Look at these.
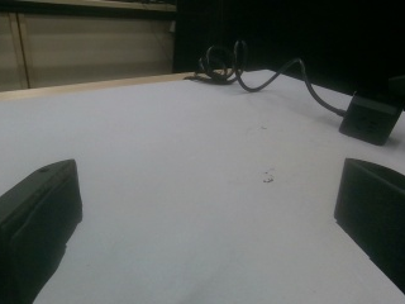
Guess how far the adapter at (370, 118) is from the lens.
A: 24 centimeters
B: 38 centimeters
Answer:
B
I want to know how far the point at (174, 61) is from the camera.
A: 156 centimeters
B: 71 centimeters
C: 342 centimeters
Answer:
A
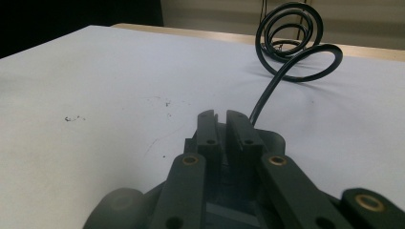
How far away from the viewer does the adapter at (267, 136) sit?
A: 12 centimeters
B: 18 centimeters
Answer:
A
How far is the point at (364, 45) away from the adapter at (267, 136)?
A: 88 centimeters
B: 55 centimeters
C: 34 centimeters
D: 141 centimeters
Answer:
D
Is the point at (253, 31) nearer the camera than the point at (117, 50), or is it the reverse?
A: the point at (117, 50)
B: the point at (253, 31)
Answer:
A
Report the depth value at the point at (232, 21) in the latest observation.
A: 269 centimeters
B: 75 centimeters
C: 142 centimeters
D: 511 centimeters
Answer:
C
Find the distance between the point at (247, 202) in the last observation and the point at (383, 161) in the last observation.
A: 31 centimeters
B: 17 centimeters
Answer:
B
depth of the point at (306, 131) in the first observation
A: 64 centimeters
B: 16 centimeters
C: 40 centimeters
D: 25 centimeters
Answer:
C
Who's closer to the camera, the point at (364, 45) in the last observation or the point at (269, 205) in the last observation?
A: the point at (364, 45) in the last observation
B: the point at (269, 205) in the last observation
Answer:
B
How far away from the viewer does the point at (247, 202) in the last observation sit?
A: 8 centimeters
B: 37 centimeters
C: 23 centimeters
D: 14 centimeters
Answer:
A
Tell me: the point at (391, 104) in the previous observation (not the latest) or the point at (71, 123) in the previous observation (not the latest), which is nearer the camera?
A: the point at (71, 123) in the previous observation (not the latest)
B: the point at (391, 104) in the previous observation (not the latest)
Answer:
A
